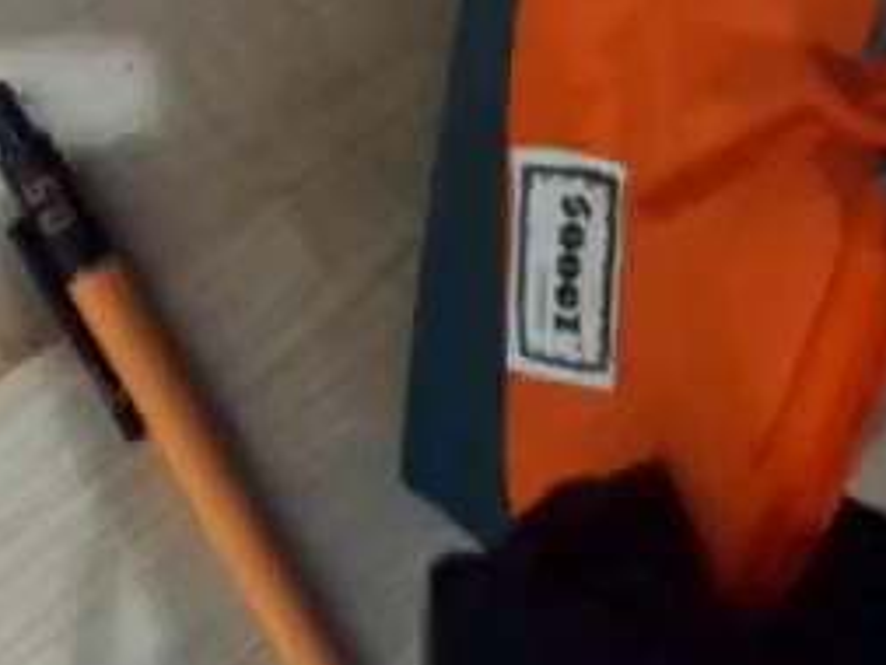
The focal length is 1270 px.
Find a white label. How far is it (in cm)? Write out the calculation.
Location: (565, 281)
Endpoints: (562, 379), (568, 155)
Size in pixels = sqrt((568 - 562)**2 + (379 - 155)**2) = 224 px
Real size ~ 3.6 cm
Distance = focal length * real size / size in pixels = 1270 * 3.6 / 224 = 20.4 cm
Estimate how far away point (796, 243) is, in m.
0.182
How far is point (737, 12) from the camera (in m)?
0.165
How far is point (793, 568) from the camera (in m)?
0.170
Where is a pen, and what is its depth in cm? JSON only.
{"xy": [75, 246], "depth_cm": 21.3}
